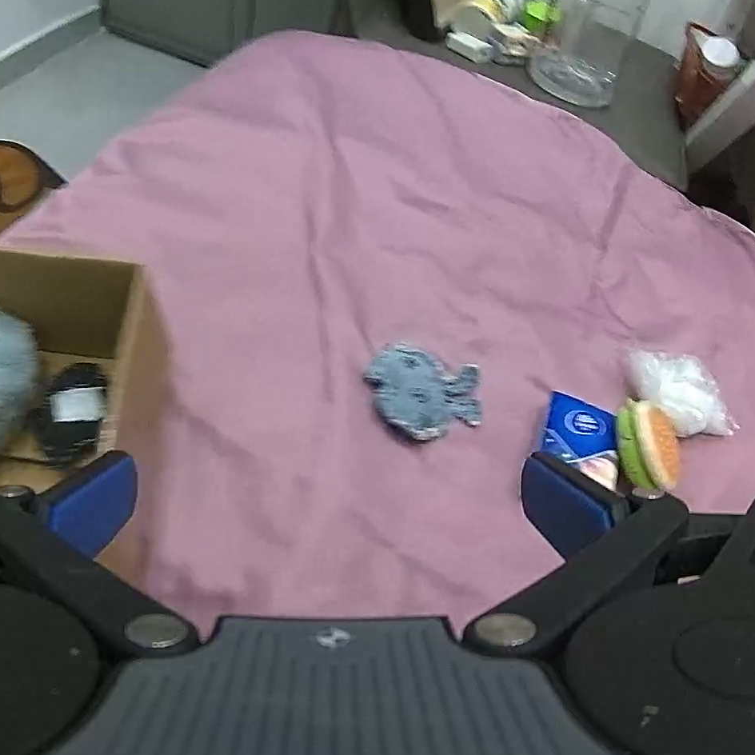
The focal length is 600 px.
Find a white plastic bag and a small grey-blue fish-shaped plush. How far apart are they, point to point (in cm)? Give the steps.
White plastic bag: at (678, 391), depth ≈ 33.4 cm
Small grey-blue fish-shaped plush: at (422, 393), depth ≈ 33.4 cm
Difference in the image plane ≈ 17.0 cm
Depth difference = 33.4 − 33.4 = 0.0 cm
Straight-line distance = √(difference in the image plane² + depth difference²) = √(17.0² + 0.0²) = 17.0 cm
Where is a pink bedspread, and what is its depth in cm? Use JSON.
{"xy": [418, 229], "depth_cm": 42.7}
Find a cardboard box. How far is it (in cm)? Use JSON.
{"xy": [134, 325], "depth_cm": 24.8}
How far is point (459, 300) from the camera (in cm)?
39.4
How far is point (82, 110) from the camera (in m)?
1.20
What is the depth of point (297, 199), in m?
0.43
